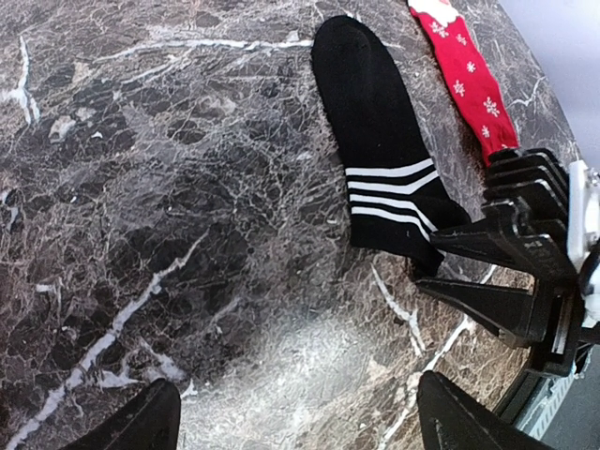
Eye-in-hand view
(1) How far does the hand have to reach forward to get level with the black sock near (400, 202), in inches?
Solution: ~4.9 inches
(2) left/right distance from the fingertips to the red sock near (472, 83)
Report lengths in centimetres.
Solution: right: 16.6 centimetres
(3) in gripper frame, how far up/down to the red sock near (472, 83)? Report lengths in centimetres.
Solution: up: 10.8 centimetres
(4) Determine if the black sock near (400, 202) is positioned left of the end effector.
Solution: no
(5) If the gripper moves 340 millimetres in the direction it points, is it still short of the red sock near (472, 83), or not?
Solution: no
